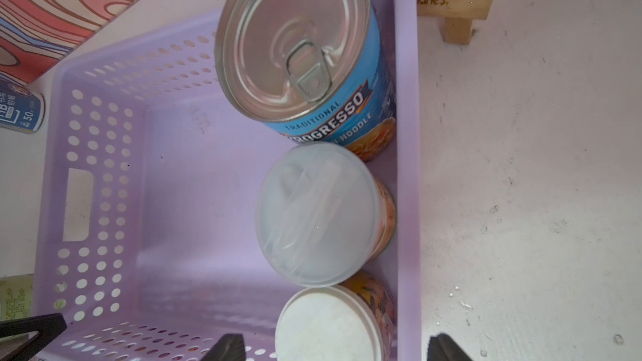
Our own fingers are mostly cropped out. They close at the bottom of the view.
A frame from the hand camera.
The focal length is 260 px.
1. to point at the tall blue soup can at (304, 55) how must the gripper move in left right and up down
Left by 1.9 cm, up by 9.2 cm.
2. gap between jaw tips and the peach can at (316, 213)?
About 6.8 cm.
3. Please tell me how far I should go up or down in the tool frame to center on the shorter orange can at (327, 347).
Down by 4.7 cm.
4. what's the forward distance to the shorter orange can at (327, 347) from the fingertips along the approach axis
About 3.4 cm.
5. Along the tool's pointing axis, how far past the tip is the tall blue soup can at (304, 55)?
About 8.0 cm.
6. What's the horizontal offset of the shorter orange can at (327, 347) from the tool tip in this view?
Left by 0.9 cm.
